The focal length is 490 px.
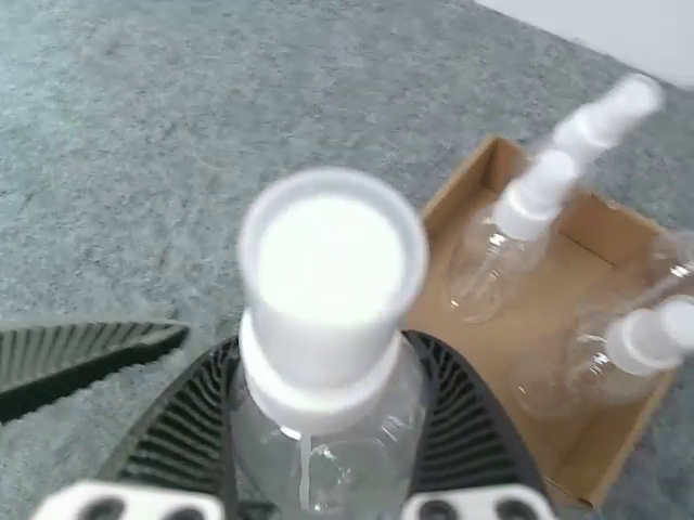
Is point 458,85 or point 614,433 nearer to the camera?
point 614,433

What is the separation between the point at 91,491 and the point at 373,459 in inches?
2.12

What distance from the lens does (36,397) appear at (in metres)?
0.142

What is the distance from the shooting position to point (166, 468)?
0.278 feet

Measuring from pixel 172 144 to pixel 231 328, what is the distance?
181mm

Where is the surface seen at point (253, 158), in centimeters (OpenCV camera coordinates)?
(-8.8, -8.8, 41.9)

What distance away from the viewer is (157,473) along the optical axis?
3.27 inches

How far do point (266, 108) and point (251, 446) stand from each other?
38.8 cm

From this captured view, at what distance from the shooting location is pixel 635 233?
35.4 cm

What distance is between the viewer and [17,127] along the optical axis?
1.402 feet

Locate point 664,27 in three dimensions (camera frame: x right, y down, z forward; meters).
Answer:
(0.273, -0.208, 0.433)

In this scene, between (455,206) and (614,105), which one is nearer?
(614,105)

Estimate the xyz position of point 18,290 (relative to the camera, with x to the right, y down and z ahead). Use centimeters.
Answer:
(-25.0, 2.2, 36.3)

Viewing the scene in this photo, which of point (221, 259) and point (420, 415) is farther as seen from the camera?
point (221, 259)

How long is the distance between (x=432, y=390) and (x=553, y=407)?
9.75 inches

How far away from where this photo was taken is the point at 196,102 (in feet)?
1.463

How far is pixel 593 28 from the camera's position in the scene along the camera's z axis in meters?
0.466

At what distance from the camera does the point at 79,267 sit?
1.218 ft

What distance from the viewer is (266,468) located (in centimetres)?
10.4

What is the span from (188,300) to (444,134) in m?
0.259

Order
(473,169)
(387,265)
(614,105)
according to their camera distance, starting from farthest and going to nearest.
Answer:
(473,169)
(614,105)
(387,265)

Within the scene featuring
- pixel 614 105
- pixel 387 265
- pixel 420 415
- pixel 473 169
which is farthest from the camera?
pixel 473 169

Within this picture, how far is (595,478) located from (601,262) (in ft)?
0.575
